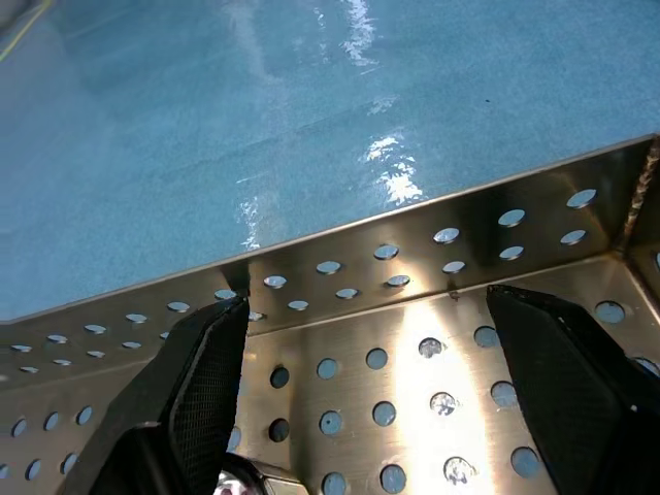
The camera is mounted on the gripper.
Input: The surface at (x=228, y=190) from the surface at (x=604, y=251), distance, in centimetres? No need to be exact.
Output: 15 cm
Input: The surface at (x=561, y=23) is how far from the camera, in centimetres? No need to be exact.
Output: 17 cm
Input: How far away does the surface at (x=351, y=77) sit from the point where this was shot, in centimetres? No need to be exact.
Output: 20 cm
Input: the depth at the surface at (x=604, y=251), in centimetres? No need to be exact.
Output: 12 cm
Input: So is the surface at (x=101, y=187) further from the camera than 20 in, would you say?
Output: No
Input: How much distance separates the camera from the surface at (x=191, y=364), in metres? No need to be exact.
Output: 0.07 m
